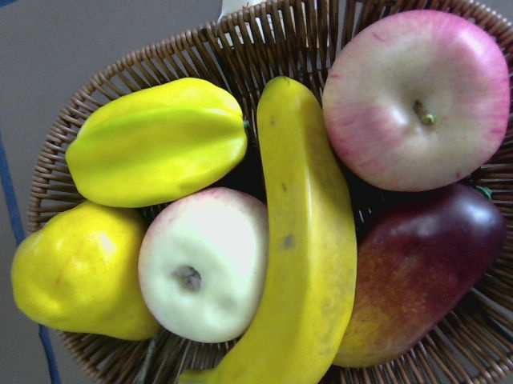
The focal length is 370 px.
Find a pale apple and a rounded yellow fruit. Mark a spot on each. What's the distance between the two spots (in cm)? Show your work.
Pale apple: at (204, 277), depth ≈ 17.4 cm
Rounded yellow fruit: at (80, 271), depth ≈ 18.2 cm
Gap across the image ≈ 6.2 cm
Depth gap = 18.2 − 17.4 = 0.8 cm
Distance = √(gap across the image² + depth gap²) = √(6.2² + 0.8²) = 6.3 cm
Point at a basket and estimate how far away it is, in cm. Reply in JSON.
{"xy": [161, 65], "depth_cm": 21.6}
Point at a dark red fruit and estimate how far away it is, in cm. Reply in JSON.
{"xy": [424, 271], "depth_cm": 17.3}
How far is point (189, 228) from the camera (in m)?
0.177
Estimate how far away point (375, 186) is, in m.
0.173
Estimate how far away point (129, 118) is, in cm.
18.4
